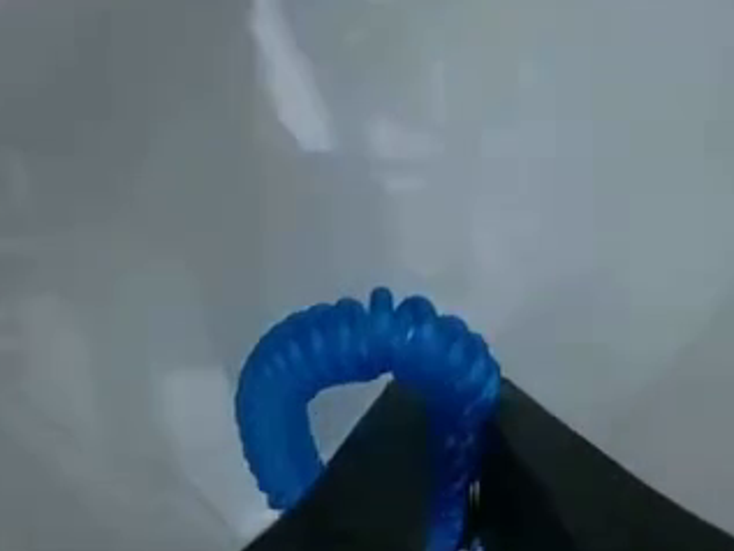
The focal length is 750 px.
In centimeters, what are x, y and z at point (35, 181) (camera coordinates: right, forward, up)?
(-5.2, 11.8, 1.5)

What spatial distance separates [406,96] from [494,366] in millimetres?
55

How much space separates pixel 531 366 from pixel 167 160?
8.0 centimetres

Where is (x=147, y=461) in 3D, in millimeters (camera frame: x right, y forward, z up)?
(-40, 134, -34)

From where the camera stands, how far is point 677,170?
0.476 ft

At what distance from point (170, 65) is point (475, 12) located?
0.172ft

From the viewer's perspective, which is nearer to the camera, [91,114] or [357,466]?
[357,466]

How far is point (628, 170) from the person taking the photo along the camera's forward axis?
0.469ft

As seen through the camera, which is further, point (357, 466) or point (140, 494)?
point (140, 494)

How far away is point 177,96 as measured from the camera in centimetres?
12.0

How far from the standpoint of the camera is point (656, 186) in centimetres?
14.5

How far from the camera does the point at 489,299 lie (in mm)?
143

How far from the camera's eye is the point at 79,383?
128mm

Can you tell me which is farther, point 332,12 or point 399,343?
point 332,12

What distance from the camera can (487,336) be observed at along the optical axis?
0.14 meters

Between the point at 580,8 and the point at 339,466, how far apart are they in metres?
0.10

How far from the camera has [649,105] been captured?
140 millimetres

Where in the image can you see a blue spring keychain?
(369, 406)
